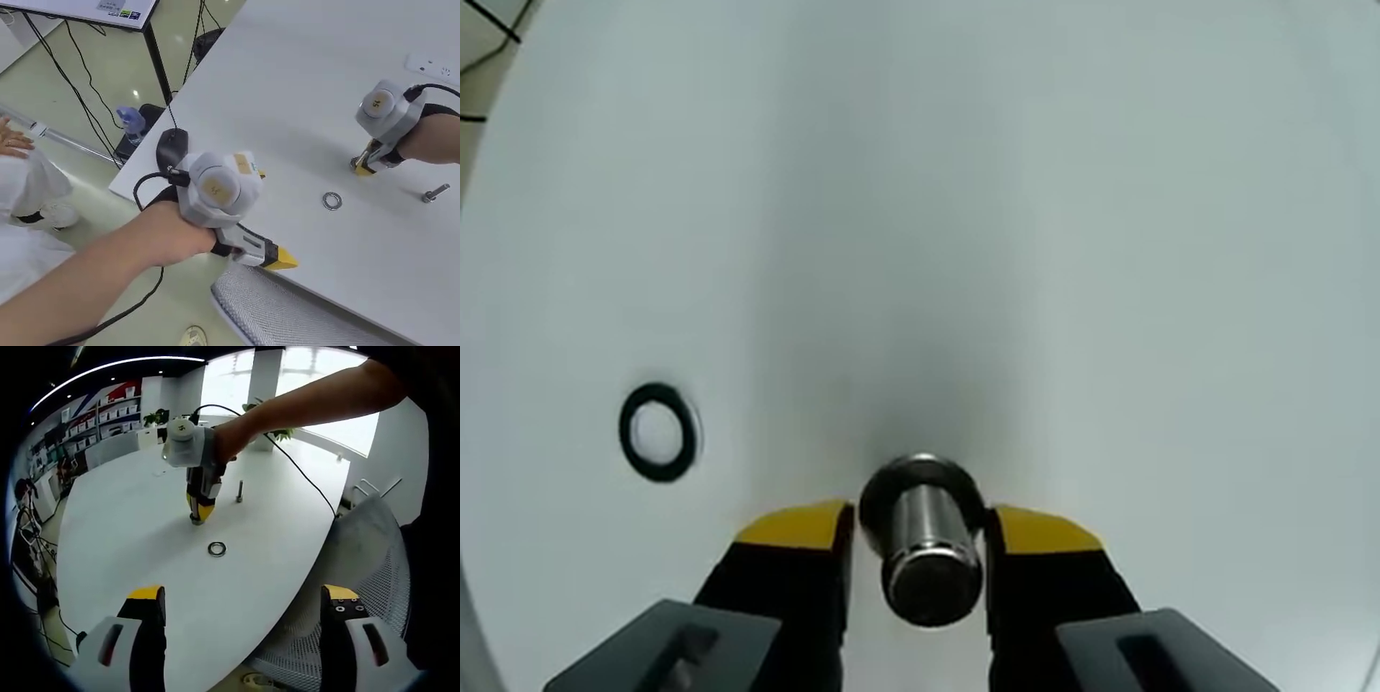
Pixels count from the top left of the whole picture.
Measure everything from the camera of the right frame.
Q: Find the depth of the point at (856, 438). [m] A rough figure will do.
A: About 0.14 meters.
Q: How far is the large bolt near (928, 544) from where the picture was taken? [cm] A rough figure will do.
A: About 8 centimeters.
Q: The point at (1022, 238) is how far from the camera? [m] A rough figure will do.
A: About 0.15 meters.
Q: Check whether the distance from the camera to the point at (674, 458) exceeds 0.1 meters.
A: Yes.
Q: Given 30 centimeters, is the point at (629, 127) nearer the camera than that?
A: Yes.
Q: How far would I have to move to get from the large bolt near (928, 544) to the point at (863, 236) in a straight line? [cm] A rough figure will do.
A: About 10 centimeters.
